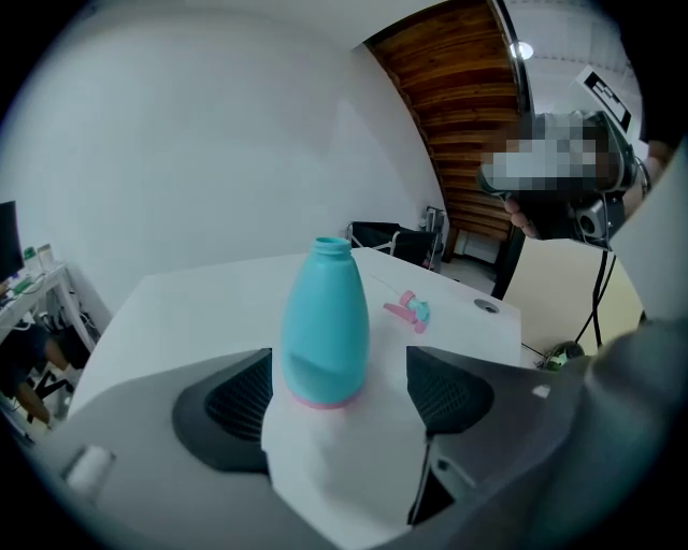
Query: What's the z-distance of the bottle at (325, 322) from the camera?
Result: 9.4 centimetres.
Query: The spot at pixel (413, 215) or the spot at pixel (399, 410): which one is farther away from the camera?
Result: The spot at pixel (413, 215).
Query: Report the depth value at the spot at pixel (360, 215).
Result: 147.6 centimetres.
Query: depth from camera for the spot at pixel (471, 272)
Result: 282.3 centimetres.
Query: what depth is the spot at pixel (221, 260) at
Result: 92.1 centimetres.
